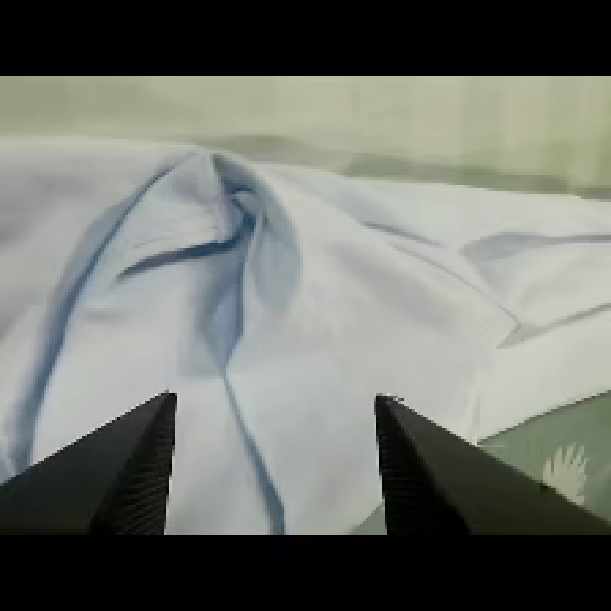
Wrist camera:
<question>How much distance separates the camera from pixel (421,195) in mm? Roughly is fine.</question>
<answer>About 304 millimetres.</answer>
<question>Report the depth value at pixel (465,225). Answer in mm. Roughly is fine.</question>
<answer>I'd estimate 333 millimetres.</answer>
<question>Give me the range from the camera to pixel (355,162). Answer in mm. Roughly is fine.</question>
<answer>272 millimetres or so.</answer>
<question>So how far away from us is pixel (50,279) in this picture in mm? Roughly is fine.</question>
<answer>The depth is 196 millimetres.</answer>
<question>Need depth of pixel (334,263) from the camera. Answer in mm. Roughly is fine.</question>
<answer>I'd say 275 millimetres.</answer>
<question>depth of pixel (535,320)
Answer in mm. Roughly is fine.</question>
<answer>Around 406 millimetres.</answer>
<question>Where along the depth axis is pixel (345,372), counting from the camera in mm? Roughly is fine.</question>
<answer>It's 295 millimetres away.</answer>
